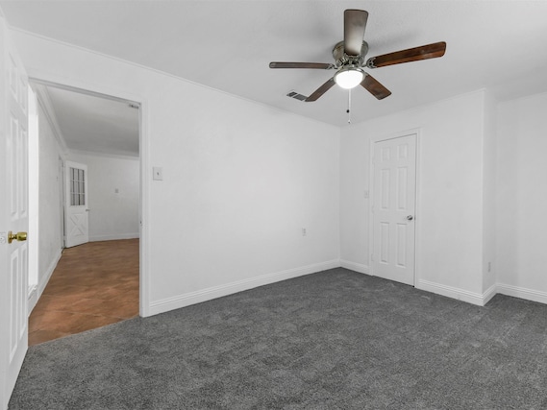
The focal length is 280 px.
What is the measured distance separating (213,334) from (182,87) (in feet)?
8.01

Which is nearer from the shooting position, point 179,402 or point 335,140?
point 179,402

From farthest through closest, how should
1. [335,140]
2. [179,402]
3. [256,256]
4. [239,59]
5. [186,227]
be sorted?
[335,140], [256,256], [186,227], [239,59], [179,402]

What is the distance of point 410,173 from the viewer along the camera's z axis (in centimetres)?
370

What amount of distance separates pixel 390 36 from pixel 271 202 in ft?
7.64

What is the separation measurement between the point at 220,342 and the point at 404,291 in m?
2.35

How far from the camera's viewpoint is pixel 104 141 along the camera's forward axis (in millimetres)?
6572

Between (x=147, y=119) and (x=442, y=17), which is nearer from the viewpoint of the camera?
(x=442, y=17)

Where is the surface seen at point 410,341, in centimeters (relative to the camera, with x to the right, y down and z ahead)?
(112, 111, 225)

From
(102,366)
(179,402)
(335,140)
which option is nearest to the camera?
(179,402)

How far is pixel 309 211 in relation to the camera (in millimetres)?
4299

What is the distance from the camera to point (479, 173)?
305cm

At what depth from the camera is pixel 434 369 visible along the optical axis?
6.15 ft

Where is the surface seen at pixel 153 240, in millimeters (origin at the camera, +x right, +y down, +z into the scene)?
(-1170, 348, 2829)

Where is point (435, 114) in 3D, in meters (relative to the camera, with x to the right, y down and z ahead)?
(2.01, -1.12, 3.43)

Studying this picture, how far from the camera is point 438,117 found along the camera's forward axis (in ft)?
11.1

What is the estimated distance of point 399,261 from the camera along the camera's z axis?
383 cm

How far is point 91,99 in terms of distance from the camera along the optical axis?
12.7ft

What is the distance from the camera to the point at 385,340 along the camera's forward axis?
2.27 meters

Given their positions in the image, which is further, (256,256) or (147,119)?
(256,256)

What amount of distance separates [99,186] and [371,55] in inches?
316

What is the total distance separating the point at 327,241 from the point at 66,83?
3.70 meters

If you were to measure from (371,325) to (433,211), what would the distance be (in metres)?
1.78
